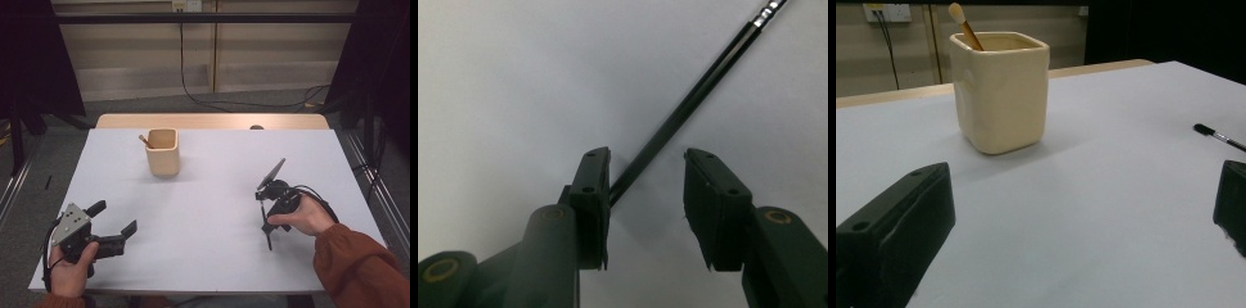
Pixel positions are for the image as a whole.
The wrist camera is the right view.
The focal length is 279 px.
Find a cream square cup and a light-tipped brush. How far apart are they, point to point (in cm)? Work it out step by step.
Cream square cup: at (1002, 90), depth ≈ 25.8 cm
Light-tipped brush: at (961, 22), depth ≈ 22.4 cm
Difference across the image ≈ 5.5 cm
Depth difference = 25.8 - 22.4 = 3.4 cm
Total distance = √(difference across the image² + depth difference²) = √(5.5² + 3.4²) = 6.5 cm
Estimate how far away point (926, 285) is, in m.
0.179
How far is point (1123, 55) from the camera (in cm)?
158.2
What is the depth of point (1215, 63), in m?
1.145
